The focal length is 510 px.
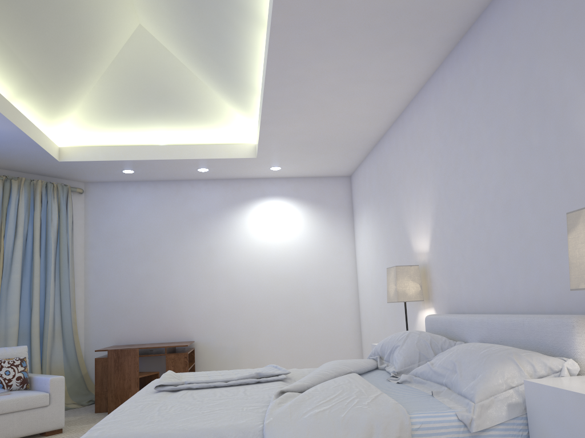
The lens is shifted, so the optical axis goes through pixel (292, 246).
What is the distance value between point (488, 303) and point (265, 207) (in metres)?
3.59

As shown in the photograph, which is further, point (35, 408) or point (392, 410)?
point (35, 408)

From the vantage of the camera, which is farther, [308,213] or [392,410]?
[308,213]

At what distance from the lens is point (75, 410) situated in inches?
200

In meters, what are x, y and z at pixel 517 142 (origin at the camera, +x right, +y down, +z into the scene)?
(1.13, -0.52, 2.54)

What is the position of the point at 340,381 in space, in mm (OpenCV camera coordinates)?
(211, 602, 2241)

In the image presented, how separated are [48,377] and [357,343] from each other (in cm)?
334

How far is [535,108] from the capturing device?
2385 millimetres

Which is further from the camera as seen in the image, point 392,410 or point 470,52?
point 470,52

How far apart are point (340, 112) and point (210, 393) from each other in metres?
2.69

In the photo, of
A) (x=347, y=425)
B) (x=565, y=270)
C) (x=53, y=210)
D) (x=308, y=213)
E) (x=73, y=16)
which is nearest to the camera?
(x=347, y=425)

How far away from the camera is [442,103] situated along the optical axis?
135 inches

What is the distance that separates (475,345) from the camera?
7.34 feet

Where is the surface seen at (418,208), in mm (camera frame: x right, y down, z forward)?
(989, -296, 3970)

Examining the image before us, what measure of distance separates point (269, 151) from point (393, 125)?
1310mm

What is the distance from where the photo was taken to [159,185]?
601 cm

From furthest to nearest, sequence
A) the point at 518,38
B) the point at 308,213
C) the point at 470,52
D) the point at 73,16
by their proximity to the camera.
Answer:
the point at 308,213 → the point at 73,16 → the point at 470,52 → the point at 518,38

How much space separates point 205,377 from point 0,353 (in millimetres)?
2444

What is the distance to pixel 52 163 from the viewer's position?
17.0 ft

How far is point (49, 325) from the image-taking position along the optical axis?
17.4ft

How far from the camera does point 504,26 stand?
262cm

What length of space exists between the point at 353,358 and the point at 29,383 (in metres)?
3.41

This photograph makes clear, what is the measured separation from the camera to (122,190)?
596 cm
